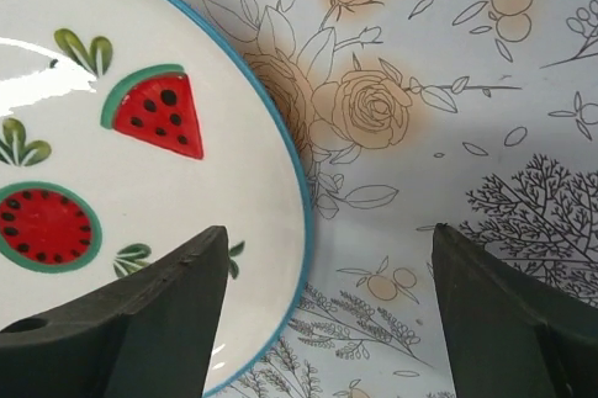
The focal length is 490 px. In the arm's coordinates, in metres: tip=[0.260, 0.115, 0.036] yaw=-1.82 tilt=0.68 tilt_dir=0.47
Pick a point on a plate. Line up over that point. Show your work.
Plate: pixel (107, 131)
Where the gripper would land: (363, 206)
Gap right in the picture ≈ -0.083 m
Gap up in the picture ≈ 0.024 m
Picture right, in the arm's axes = (cos(yaw), sin(yaw)) = (cos(-1.82), sin(-1.82)) = (-0.247, -0.969)
Picture up, in the arm's axes = (-sin(yaw), cos(yaw)) = (0.969, -0.247)
Move = gap right × picture right + gap up × picture up = -0.083 × (-0.247, -0.969) + 0.024 × (0.969, -0.247) = (0.044, 0.074) m
New position = tip + move = (0.260, 0.115) + (0.044, 0.074) = (0.304, 0.189) m
Distance to move = √(0.044² + 0.074²) = 0.086 m
Lined up before moving (within 0.02 m)? 0.086 ≥ 0.02, so no
